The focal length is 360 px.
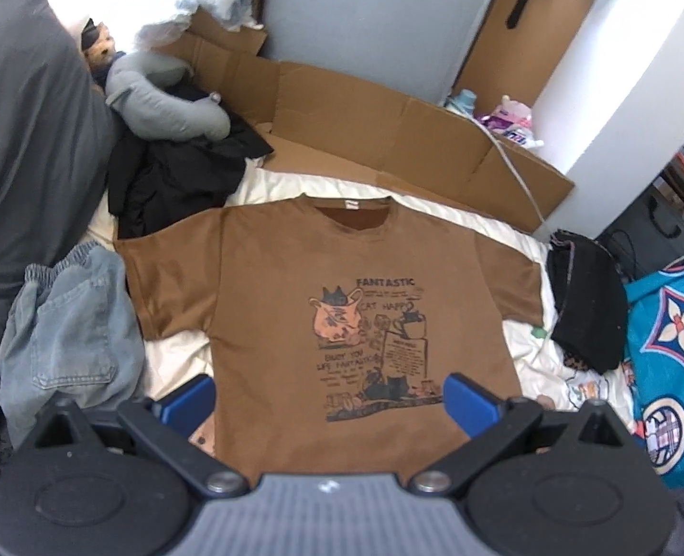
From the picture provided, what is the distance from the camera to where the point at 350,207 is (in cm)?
70.0

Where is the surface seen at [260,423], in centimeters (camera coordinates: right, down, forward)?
(-11.3, 20.3, 45.3)

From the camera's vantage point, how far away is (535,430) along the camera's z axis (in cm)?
7.7

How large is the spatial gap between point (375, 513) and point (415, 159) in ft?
2.648

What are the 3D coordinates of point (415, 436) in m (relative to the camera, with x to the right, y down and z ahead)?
(0.112, 0.237, 0.484)

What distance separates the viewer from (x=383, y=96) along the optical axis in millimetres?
678

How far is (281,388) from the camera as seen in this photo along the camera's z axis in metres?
0.491

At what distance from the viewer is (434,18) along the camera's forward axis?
54.2cm

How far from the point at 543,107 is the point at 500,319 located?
626 millimetres

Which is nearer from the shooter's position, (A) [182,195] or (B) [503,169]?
(A) [182,195]

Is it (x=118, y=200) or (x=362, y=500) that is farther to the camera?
(x=118, y=200)

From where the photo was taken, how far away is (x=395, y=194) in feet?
2.529

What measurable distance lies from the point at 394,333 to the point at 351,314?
7.9 cm

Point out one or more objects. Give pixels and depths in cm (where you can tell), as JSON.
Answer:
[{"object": "grey neck pillow", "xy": [160, 105], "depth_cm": 50.0}, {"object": "dark grey pillow", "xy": [12, 162]}, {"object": "cream sheet", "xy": [179, 354], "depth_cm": 47.3}, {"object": "folded black garment", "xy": [586, 301], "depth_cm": 63.4}, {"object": "brown T-shirt", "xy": [332, 282], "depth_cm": 60.6}]

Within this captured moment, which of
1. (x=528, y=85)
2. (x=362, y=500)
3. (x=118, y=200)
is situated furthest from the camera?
(x=528, y=85)

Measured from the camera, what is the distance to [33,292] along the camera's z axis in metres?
0.364

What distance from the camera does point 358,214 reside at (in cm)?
69.6

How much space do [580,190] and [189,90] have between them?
36.28 inches
